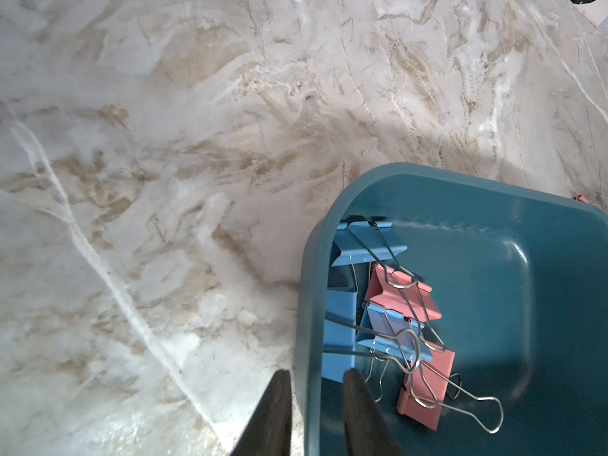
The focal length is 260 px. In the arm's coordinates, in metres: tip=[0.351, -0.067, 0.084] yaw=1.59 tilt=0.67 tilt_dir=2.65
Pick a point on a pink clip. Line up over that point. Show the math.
Pink clip: at (382, 293)
Going straight down, the gripper lands at: (277, 331)
Offset right in the image ≈ 0.064 m
Offset up in the image ≈ 0.022 m
Image right, in the arm's axes = (cos(yaw), sin(yaw)) = (cos(1.59), sin(1.59)) = (-0.019, 1.000)
Image up, in the arm's axes = (-sin(yaw), cos(yaw)) = (-1.000, -0.019)
Move = offset right · image right + offset up · image up = 0.064 · (-0.019, 1.000) + 0.022 · (-1.000, -0.019) = (-0.023, 0.064) m
Goal = tip + move = (0.351, -0.067) + (-0.023, 0.064) = (0.328, -0.003) m
Length of the move = √((-0.023)² + 0.064²) = 0.068 m
Lined up before moving (within 0.02 m)? 0.068 ≥ 0.02, so no
